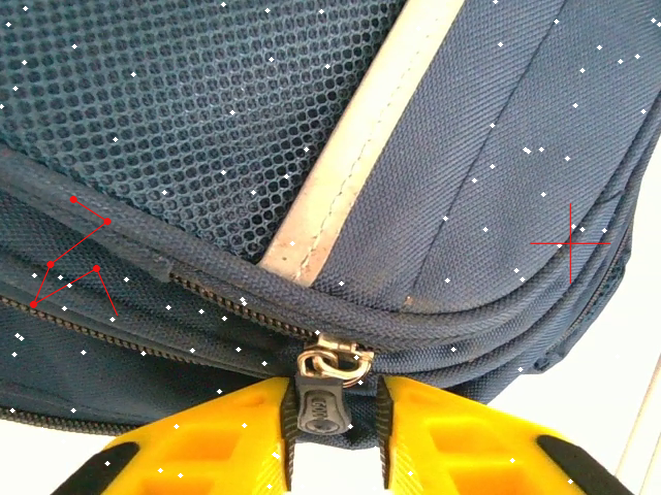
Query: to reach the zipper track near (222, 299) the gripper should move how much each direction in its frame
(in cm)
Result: 2.3 left, 2.8 up, 0.2 back
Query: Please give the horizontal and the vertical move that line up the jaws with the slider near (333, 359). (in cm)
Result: 0.1 left, 1.3 up
